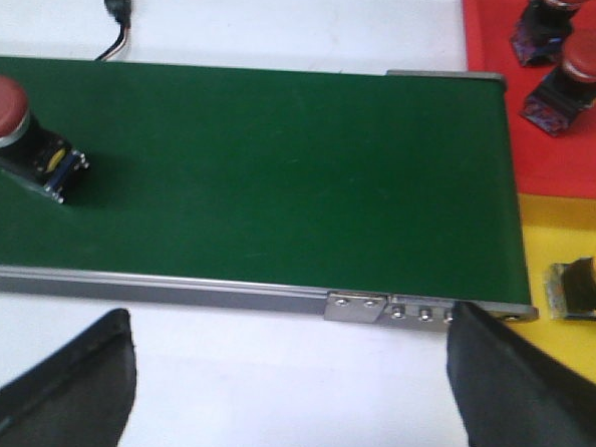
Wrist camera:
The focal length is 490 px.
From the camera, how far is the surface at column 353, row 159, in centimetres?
30.3
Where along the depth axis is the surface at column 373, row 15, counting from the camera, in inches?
17.2
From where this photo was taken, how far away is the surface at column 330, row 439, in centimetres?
30.8
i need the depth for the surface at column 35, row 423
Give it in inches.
2.8
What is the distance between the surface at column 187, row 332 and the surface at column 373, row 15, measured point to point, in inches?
12.2
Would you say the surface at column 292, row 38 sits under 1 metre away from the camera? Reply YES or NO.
YES.
